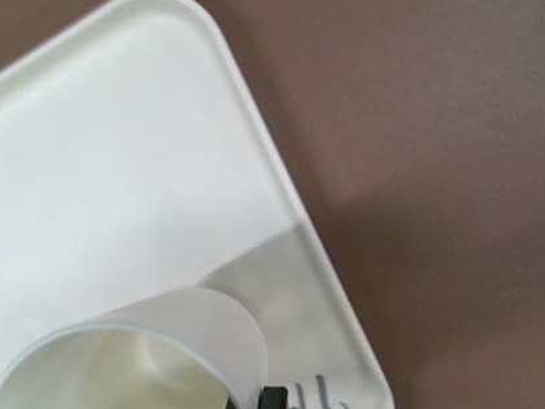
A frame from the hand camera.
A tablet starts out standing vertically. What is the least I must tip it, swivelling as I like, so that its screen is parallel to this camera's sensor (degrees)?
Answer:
77
